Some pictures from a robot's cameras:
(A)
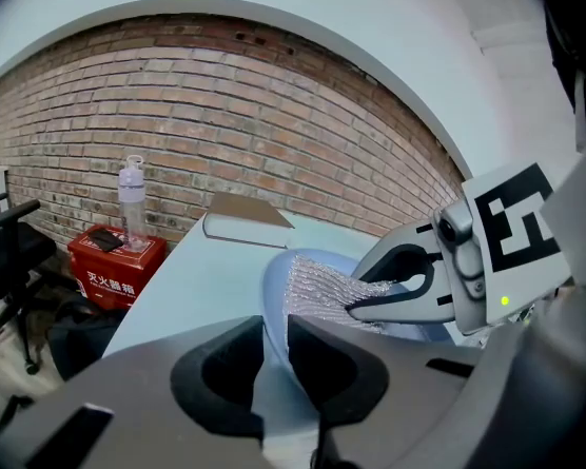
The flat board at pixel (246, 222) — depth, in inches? 10.7 in.
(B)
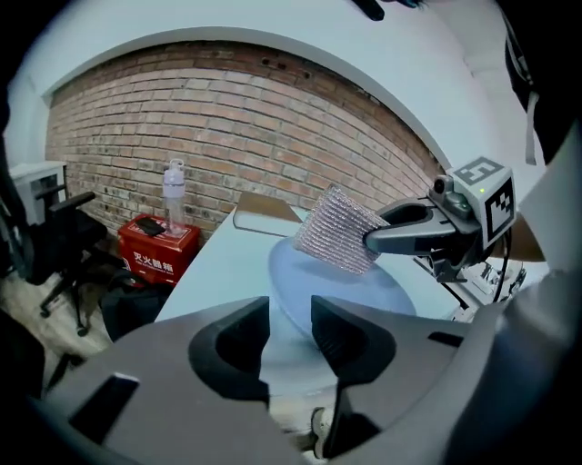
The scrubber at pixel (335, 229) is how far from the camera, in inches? 6.2 in.
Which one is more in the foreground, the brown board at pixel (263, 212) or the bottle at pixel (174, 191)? The brown board.
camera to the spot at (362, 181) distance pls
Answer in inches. 27.1 in.
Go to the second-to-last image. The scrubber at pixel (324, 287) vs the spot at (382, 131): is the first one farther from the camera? No.
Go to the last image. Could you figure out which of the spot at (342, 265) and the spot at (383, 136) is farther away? The spot at (383, 136).
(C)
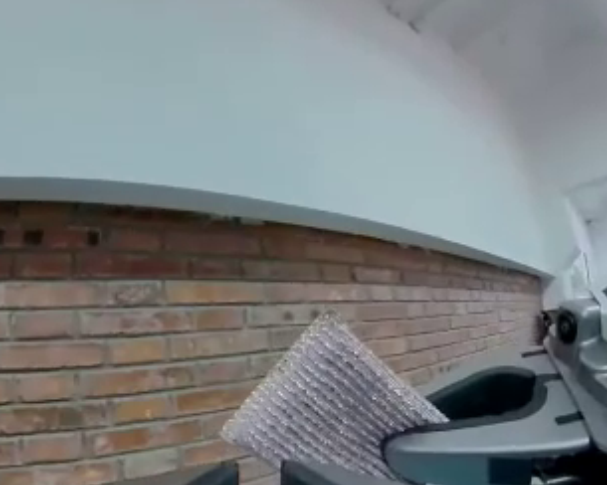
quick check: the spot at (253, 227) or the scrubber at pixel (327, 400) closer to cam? The scrubber at pixel (327, 400).
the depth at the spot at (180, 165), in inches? 21.7 in.
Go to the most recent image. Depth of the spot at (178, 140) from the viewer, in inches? 22.3 in.
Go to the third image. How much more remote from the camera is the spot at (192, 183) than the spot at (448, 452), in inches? 17.2 in.
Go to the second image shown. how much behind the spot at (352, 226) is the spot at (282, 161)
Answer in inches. 17.0 in.
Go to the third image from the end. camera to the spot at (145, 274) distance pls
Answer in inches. 15.1 in.
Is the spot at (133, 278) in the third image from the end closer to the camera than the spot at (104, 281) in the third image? Yes.
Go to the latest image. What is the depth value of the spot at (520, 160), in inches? 89.1 in.
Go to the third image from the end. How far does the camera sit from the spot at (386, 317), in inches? 5.3 in.
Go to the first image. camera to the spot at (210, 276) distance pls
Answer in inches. 7.0 in.
